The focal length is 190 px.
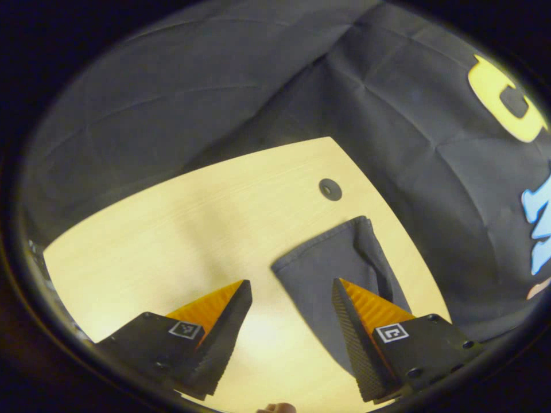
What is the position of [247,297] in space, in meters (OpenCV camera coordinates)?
(-0.025, 0.083, 0.131)

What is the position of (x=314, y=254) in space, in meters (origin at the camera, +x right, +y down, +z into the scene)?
(0.060, 0.087, 0.276)

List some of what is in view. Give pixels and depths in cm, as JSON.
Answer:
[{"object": "wooden table", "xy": [202, 223], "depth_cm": 25.2}]

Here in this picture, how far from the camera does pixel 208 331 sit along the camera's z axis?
0.067 metres

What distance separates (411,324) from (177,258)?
261 millimetres

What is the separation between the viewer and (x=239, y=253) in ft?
0.811

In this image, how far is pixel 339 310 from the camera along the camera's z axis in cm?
10.4

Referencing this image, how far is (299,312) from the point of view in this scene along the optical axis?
0.759 ft

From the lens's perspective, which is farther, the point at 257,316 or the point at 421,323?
the point at 257,316

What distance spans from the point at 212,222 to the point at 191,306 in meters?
0.175

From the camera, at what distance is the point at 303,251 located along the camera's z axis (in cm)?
27.3

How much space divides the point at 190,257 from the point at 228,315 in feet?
0.540

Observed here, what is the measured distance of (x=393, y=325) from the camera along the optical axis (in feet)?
0.182

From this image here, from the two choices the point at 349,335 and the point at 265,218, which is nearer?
the point at 349,335

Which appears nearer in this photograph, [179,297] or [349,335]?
[349,335]

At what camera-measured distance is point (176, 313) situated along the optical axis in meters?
0.078

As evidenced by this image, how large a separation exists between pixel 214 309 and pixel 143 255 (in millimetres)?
190

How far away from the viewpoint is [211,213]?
0.862 feet
